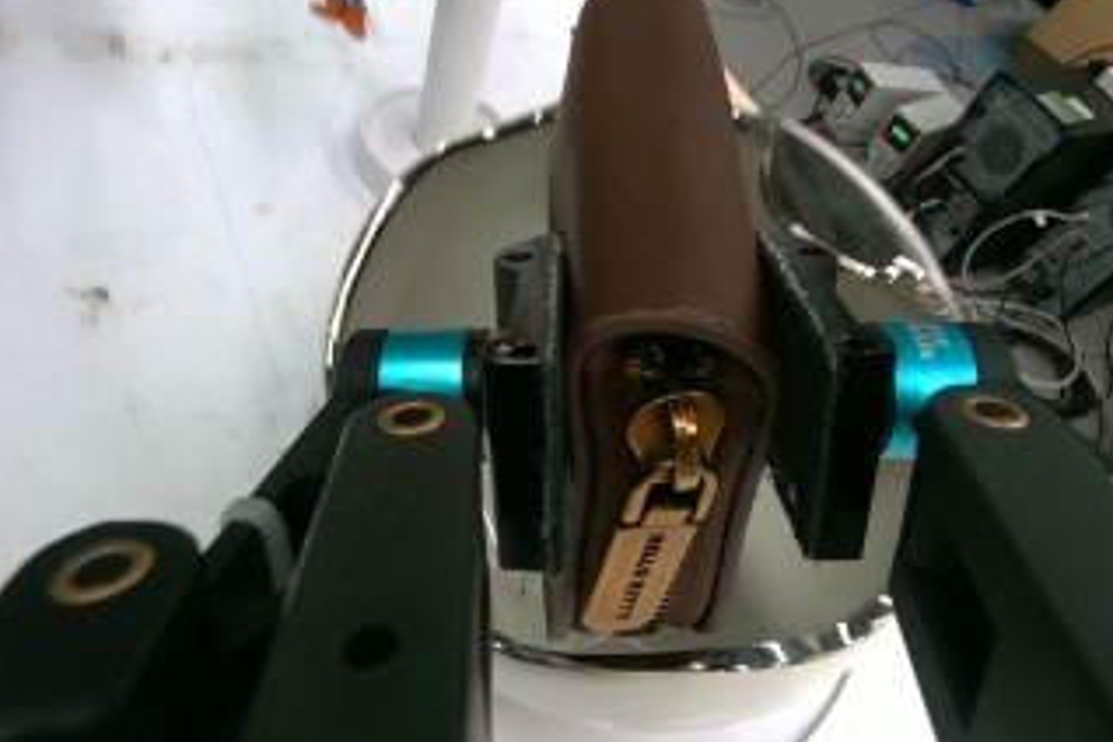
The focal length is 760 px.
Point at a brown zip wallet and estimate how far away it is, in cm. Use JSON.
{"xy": [656, 253], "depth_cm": 10.1}
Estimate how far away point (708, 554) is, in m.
0.111
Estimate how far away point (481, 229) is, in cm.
17.0
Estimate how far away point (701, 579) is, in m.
0.115
